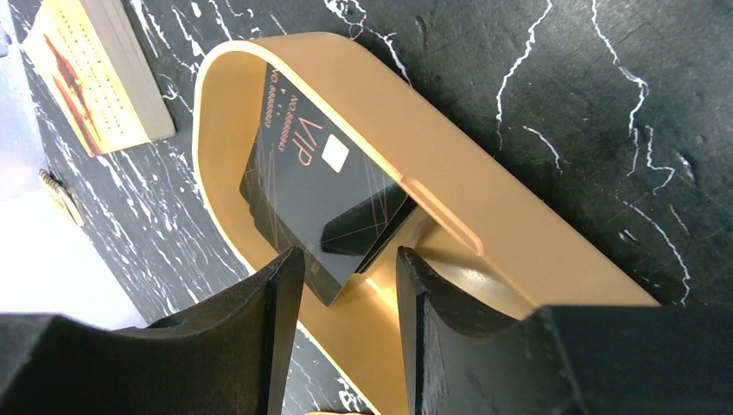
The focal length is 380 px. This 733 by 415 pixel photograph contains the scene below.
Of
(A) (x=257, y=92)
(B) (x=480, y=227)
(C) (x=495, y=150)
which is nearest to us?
(B) (x=480, y=227)

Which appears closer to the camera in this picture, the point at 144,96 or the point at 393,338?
the point at 393,338

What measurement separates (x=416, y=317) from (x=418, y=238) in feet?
0.201

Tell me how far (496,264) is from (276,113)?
0.297 ft

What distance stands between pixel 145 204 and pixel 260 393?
0.362 meters

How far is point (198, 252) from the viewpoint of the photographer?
34.1 centimetres

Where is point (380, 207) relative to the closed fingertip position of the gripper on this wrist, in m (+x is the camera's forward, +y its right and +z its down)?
(-0.026, 0.012, -0.019)

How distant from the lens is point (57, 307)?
67.4cm

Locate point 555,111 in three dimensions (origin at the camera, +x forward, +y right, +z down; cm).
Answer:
(10.2, 5.2, -2.8)

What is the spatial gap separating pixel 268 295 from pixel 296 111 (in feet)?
0.205

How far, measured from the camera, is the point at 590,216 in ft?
0.356

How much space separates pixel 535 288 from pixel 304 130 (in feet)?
0.284

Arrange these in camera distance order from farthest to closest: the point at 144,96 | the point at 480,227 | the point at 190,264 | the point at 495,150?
1. the point at 190,264
2. the point at 144,96
3. the point at 495,150
4. the point at 480,227

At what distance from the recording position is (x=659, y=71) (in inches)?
3.35

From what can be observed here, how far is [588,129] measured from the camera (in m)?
0.099

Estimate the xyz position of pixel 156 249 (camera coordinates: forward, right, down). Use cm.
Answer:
(42.9, -24.3, 4.4)

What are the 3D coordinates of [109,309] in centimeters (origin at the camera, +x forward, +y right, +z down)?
(71.5, -49.7, 18.8)

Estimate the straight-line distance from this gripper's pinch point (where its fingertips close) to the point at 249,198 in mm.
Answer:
57

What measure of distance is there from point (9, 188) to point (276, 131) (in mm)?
795

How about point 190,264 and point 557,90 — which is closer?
point 557,90

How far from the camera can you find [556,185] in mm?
111

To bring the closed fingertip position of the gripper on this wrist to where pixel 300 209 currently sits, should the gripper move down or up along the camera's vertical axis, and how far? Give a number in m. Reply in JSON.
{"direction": "up", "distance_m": 0.018}

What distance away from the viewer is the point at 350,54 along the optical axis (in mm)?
115

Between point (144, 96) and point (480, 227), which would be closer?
point (480, 227)

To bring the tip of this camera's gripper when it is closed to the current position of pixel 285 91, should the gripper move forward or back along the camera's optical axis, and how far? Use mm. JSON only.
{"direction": "back", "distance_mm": 26}

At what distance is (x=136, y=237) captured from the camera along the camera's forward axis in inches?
18.25

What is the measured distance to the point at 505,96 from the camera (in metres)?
0.109
